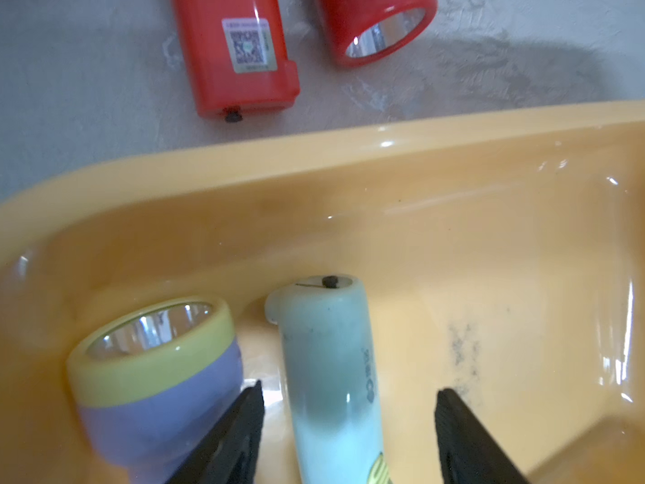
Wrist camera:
Measured point to point, the lilac flashlight at (x=157, y=394) and the pale green flashlight at (x=331, y=371) are 5.1 cm apart.
The distance from the surface at (x=474, y=372) to the surface at (x=306, y=440) is 11.4 cm.
The picture puts the pale green flashlight at (x=331, y=371) at a depth of 10.6 cm.
The lilac flashlight at (x=157, y=394) lies at roughly 9.2 cm from the camera.
The surface at (x=474, y=372) sits 17.3 cm from the camera.
